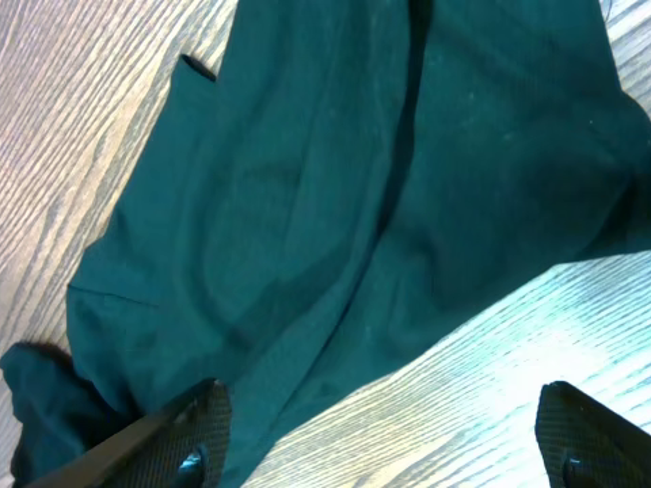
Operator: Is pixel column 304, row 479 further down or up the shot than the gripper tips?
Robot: Down
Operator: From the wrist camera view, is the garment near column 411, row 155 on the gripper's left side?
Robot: No
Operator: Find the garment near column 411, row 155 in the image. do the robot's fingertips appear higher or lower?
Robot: Lower
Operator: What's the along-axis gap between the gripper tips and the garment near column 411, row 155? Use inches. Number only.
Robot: 5.8
